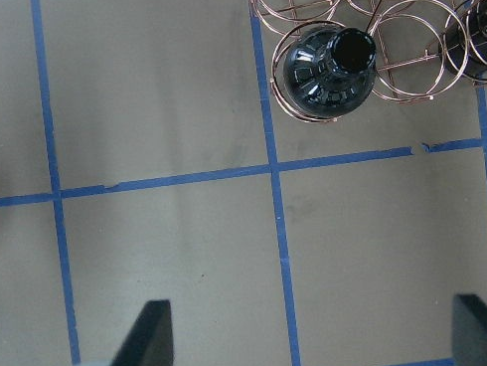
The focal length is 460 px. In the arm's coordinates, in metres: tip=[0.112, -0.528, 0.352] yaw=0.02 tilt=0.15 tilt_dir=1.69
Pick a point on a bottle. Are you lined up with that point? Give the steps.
Bottle: at (328, 66)
Spot straight below the gripper: (292, 209)
Offset right in the image ≈ 0.020 m
Offset up in the image ≈ 0.108 m
Image right, in the arm's axes = (cos(yaw), sin(yaw)) = (cos(0.02), sin(0.02)) = (1.000, 0.020)
Image up, in the arm's axes = (-sin(yaw), cos(yaw)) = (-0.020, 1.000)
Move = offset right × image right + offset up × image up = 0.020 × (1.000, 0.020) + 0.108 × (-0.020, 1.000) = (0.018, 0.108) m
Target = tip + move = (0.112, -0.528) + (0.018, 0.108) = (0.130, -0.420) m
Length of the move = √(0.018² + 0.108²) = 0.109 m
Lined up (within 0.02 m)? 0.109 ≥ 0.02, so no
